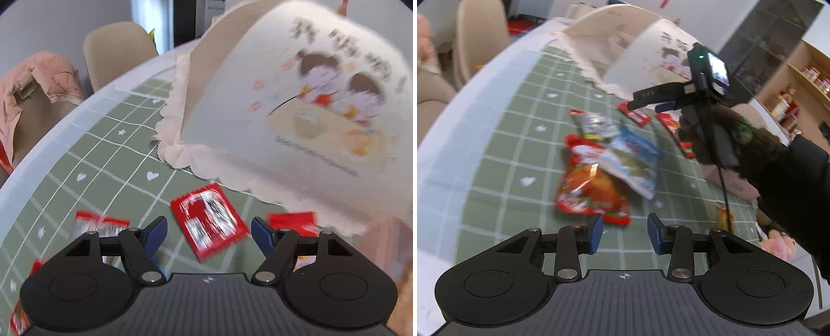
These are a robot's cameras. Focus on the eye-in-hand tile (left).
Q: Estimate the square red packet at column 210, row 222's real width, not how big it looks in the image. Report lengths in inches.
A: 2.2 in
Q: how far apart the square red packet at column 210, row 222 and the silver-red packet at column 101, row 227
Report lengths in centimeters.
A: 11.3 cm
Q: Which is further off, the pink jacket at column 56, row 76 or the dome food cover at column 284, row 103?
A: the pink jacket
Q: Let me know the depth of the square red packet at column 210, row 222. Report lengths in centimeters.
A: 18.0 cm
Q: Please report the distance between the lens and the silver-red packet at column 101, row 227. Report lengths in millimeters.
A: 170 mm
